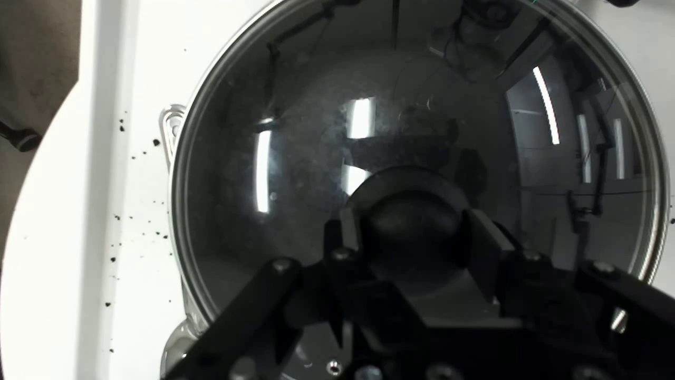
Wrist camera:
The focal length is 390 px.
If I'm looking through this camera, how far away is the dark knob at x=414, y=206, in cm?
Answer: 16.0 centimeters.
If I'm looking through this camera, how far away is the spot at pixel x=515, y=97, in cm?
Answer: 20.4 centimeters.
If I'm looking through this camera, how far away is the spot at pixel x=276, y=81, in cm?
Answer: 21.2 centimeters.
If I'm looking through this camera, how far away is the spot at pixel x=562, y=29, in cm?
Answer: 19.2 centimeters.
If I'm looking through this camera, how far away is the spot at pixel x=540, y=264, in cm?
Answer: 12.2 centimeters.
If I'm looking through this camera, how far away is the spot at pixel x=91, y=295, in cm?
Answer: 37.0 centimeters.
